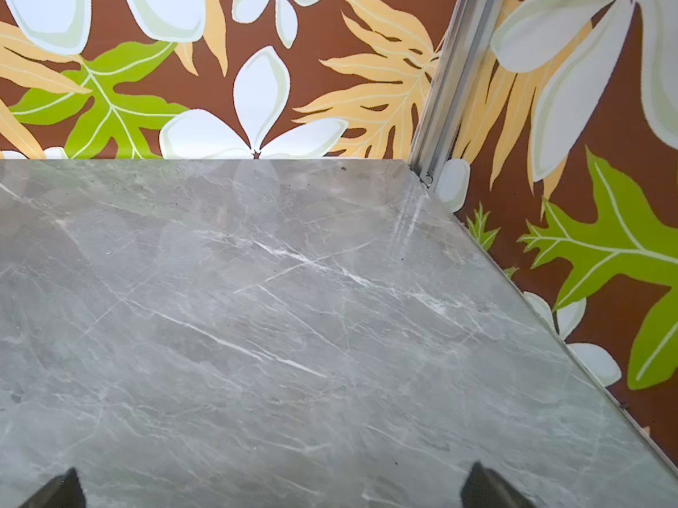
In the actual world, the spot at pixel (187, 180) is how far from the spot at pixel (441, 347)? I need it in inches.
11
How much extra depth does the spot at pixel (80, 229) have over the spot at pixel (96, 494)? I need it in inches.
5
I'd like the distance from the camera to the spot at pixel (187, 180). I need it in inches.
15
Who's closer to the camera, the spot at pixel (487, 125) or the spot at pixel (441, 347)?
spot at pixel (441, 347)
